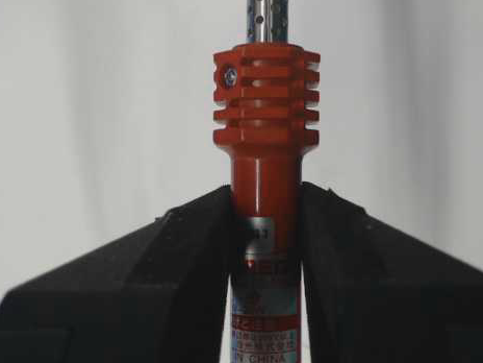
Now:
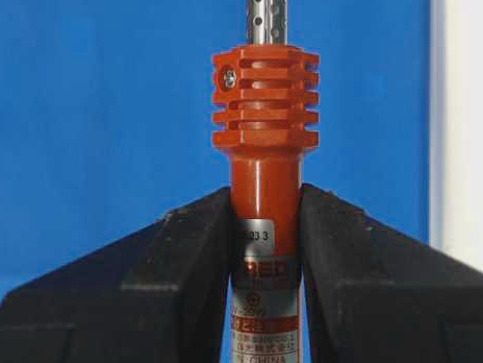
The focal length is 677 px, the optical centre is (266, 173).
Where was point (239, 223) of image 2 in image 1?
moved
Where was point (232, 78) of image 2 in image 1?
moved
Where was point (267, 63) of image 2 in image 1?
moved
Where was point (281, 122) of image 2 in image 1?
moved
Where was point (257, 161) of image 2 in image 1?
moved
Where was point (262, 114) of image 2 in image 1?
moved
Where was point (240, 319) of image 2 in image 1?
moved
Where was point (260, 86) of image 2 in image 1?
moved
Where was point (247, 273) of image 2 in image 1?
moved
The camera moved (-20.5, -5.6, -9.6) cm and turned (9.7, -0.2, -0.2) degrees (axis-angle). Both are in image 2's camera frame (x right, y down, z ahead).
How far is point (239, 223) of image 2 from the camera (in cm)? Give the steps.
Same point in image 1: it moved, so can't triangulate
Depth ≈ 14.9 cm
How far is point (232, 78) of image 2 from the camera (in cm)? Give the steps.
Same point in image 1: it moved, so can't triangulate
Depth ≈ 15.2 cm
